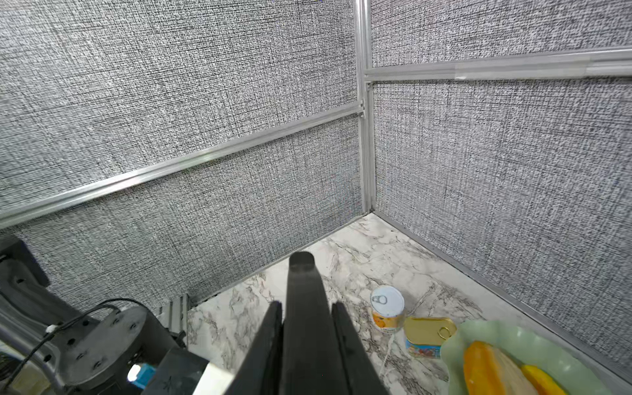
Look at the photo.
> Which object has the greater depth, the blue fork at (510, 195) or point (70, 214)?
I don't see a blue fork.
> How long would a straight line from point (289, 196) to point (548, 315) be? Give it in cm.
around 69.4 centimeters
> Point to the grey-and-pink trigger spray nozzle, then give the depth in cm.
I can't see the grey-and-pink trigger spray nozzle here.
> Quick one: depth of the green plate at (451, 344)? Give it in cm.
around 41.1 centimeters
> I want to know how far point (488, 202) is from the camera. Give it in cm.
around 52.2 centimeters
